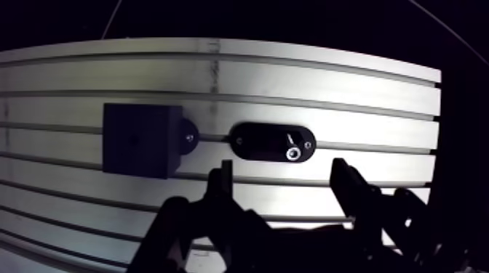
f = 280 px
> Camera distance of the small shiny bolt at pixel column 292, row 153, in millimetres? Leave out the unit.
298
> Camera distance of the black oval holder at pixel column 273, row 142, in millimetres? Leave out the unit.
325
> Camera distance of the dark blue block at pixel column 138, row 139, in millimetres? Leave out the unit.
273
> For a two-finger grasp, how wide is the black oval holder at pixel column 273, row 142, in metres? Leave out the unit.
0.045
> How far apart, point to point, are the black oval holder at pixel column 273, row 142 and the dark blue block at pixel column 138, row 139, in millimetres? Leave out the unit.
152
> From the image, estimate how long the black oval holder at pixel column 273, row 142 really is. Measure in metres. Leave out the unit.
0.107
